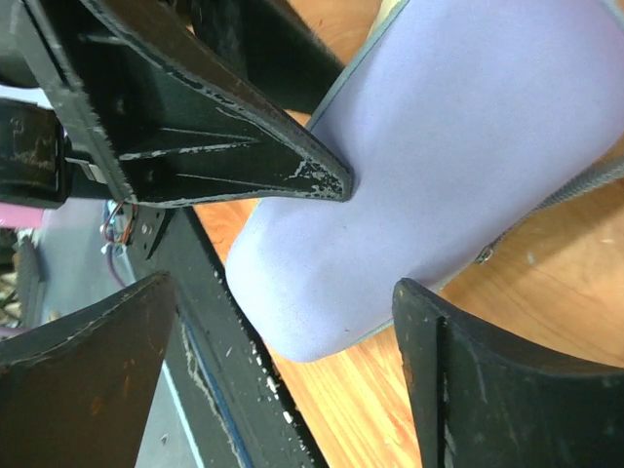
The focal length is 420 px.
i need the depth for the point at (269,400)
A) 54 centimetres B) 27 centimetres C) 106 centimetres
B)
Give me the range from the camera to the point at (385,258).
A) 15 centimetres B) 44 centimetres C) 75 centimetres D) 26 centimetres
A)
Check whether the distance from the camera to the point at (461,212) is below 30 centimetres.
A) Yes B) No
A)
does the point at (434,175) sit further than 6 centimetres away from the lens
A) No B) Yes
B)
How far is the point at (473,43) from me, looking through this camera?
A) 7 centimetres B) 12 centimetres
B)
